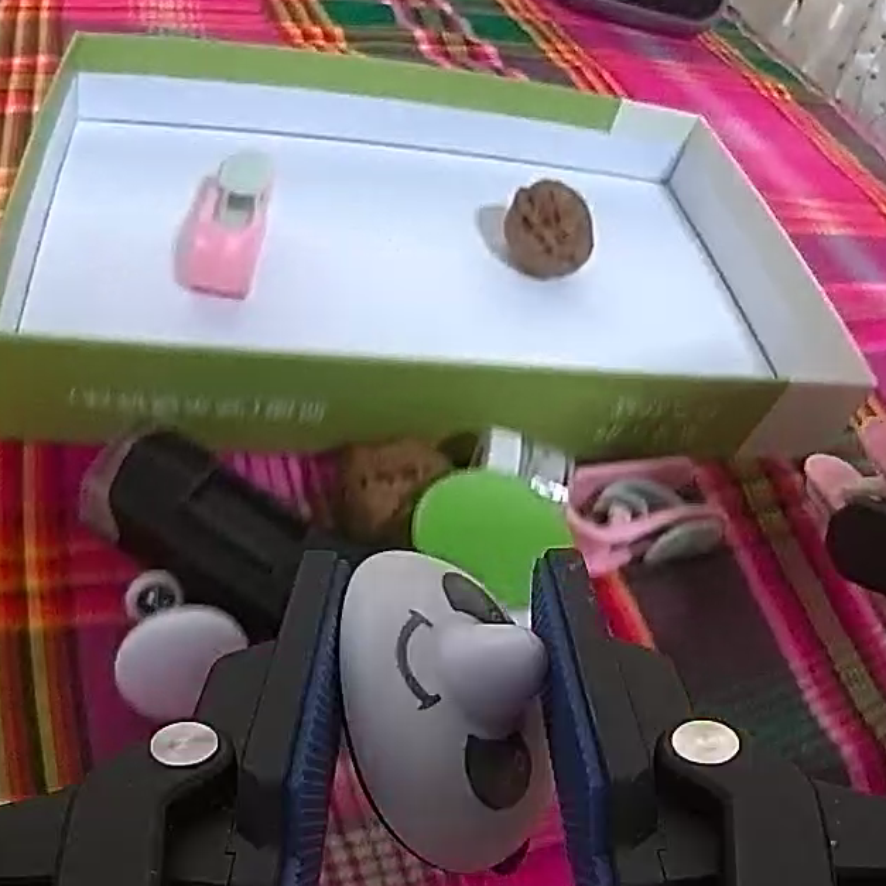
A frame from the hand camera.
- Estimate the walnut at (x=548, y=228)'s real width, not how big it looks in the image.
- ~2.9 centimeters
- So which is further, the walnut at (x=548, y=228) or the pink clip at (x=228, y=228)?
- the walnut
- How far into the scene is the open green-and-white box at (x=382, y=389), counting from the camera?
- ~19.7 centimeters
